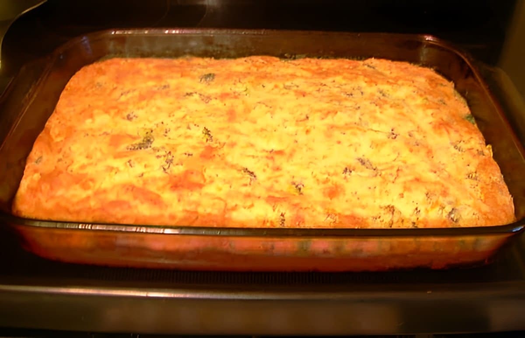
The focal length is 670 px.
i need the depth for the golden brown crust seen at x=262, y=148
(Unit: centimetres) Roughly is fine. Roughly 46 centimetres from the viewpoint.
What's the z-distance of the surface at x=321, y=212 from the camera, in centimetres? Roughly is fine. It's 42 centimetres away.
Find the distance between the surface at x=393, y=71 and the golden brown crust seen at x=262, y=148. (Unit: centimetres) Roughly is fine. About 14 centimetres.
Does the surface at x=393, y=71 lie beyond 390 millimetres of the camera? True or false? True
